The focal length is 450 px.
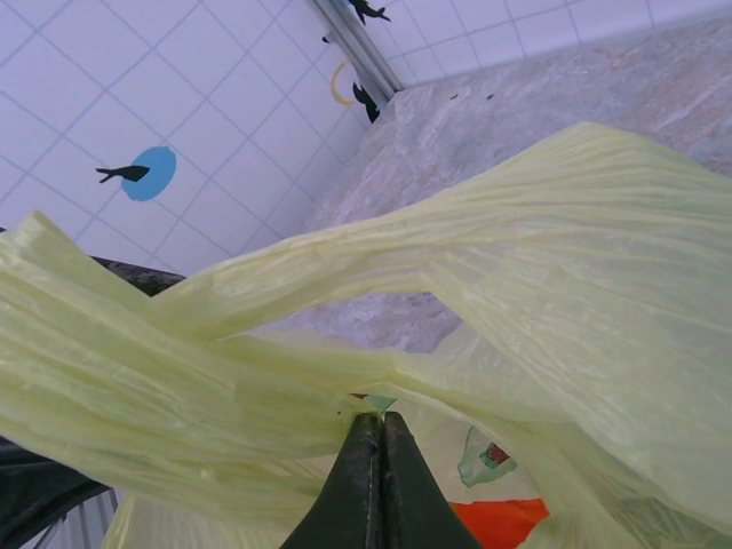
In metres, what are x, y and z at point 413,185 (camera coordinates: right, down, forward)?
(0.052, -0.107, 0.538)

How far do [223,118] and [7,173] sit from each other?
0.27m

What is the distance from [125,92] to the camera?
0.56 meters

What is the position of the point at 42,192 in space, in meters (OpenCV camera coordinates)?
(-0.392, -0.099, 0.530)

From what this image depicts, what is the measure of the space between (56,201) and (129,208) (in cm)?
8.0

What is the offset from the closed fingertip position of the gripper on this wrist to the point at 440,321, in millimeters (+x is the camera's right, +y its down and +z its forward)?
(58, 5, 289)

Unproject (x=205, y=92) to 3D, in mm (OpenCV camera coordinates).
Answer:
(-231, -256, 621)

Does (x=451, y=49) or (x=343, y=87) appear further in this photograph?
(x=343, y=87)

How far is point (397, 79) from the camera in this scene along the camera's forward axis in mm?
772

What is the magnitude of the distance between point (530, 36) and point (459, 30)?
102mm

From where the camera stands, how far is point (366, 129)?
0.79m

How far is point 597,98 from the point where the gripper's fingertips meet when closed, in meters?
0.45

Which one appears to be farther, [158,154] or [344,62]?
[344,62]

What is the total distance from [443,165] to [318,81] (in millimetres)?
318

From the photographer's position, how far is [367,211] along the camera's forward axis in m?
0.57

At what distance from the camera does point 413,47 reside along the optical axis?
2.267 feet

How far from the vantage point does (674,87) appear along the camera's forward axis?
37.5cm

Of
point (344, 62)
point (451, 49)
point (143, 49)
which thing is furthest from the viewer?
point (344, 62)

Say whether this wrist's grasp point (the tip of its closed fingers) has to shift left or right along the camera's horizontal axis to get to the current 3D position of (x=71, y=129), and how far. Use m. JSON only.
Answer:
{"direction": "left", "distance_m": 0.364}

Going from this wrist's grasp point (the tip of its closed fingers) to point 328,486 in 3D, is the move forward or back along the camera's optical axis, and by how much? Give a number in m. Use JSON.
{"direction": "back", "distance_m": 0.031}

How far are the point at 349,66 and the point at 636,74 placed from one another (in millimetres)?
470

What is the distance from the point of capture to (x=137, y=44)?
0.56m

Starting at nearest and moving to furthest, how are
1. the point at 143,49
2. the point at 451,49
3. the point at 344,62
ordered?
the point at 143,49 < the point at 451,49 < the point at 344,62

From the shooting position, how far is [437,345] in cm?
36.8

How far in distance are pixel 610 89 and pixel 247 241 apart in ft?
1.69

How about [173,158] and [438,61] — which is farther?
[438,61]

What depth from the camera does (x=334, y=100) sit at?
0.74 meters
